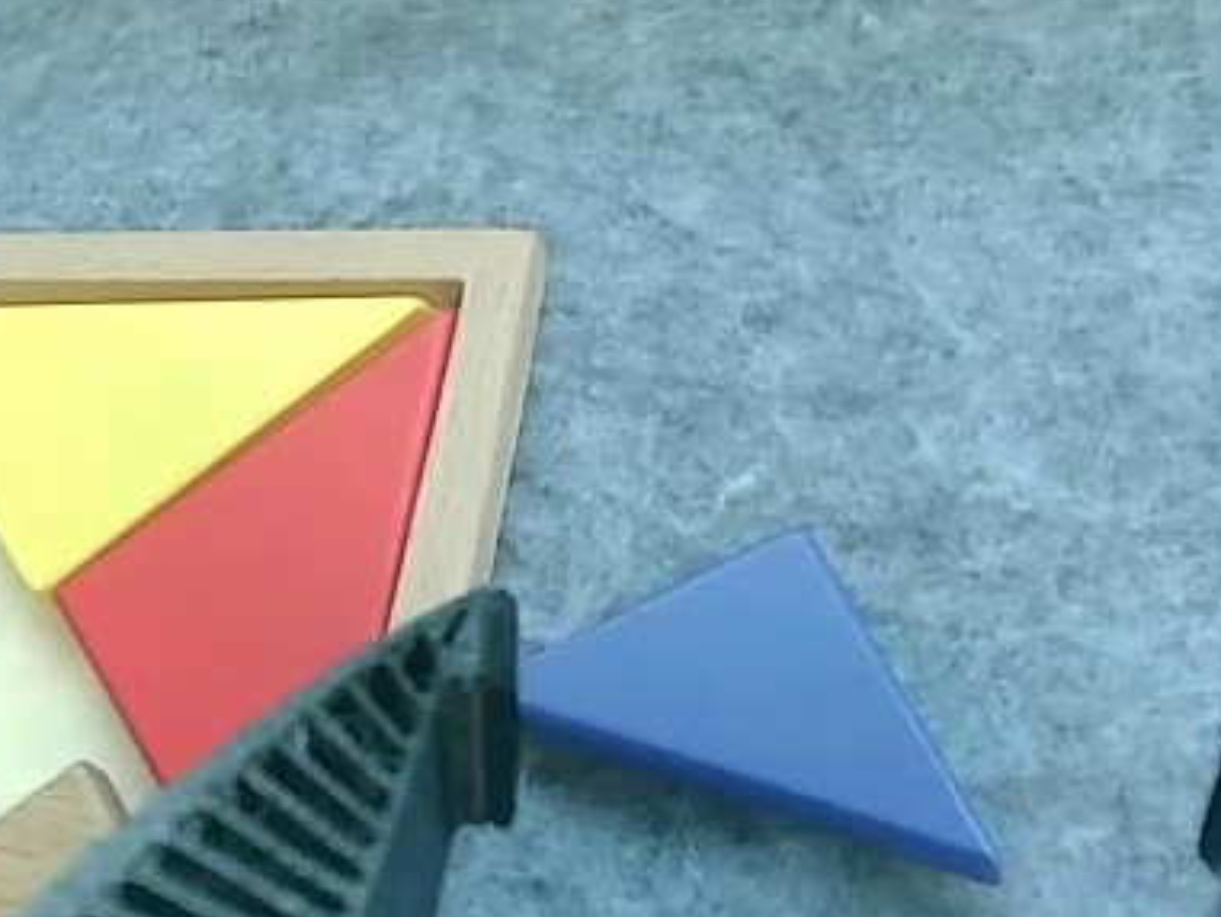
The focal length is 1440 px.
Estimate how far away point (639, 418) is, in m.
0.207
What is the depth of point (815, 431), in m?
0.200
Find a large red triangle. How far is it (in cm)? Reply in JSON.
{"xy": [261, 575], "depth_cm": 19.3}
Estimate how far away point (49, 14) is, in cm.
28.1
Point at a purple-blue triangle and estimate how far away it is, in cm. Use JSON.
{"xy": [745, 681], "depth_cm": 17.3}
